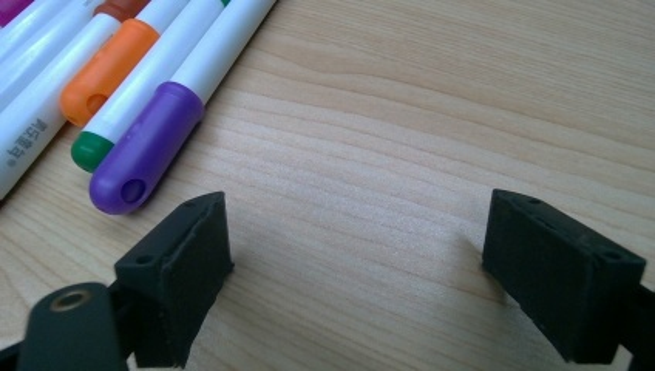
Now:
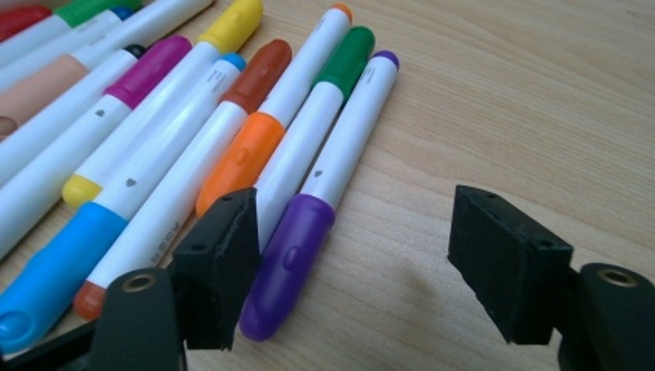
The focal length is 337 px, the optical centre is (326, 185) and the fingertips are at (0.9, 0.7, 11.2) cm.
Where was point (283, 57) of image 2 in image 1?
out of view
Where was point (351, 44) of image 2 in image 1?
out of view
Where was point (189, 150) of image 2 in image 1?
[57, 59]
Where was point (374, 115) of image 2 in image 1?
[255, 20]
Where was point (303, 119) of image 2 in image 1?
[178, 24]
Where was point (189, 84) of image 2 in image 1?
[64, 2]
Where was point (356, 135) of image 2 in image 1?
[231, 35]
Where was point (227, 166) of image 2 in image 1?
[94, 66]
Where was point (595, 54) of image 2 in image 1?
out of view
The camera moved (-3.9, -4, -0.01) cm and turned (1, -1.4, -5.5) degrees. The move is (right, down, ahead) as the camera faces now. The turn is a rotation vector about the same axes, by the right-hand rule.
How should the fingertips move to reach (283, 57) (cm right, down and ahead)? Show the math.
Same point in image 1: out of view, so can't triangulate
Depth ≈ 15.3 cm
Right of the camera = (x - centre x) * depth / focal length = (283 - 326) * 15.3 / 337 = -2.0 cm
Down from the camera = (y - centre y) * depth / focal length = (57 - 185) * 15.3 / 337 = -5.8 cm
Offset = (right, down, depth) - fingertips = (-2.0, -5.8, 15.3) - (0.9, 0.7, 11.2) = (-2.9, -6.5, 4.1) cm
Would the fingertips close on that exact spot? no
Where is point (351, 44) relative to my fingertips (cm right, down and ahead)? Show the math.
Same point in image 1: out of view, so can't triangulate
Depth ≈ 15.7 cm
Right of the camera = (x - centre x) * depth / focal length = (351 - 326) * 15.7 / 337 = 1.2 cm
Down from the camera = (y - centre y) * depth / focal length = (44 - 185) * 15.7 / 337 = -6.6 cm
Offset = (right, down, depth) - fingertips = (1.2, -6.6, 15.7) - (0.9, 0.7, 11.2) = (0.3, -7.3, 4.5) cm
Would the fingertips close on that exact spot? no
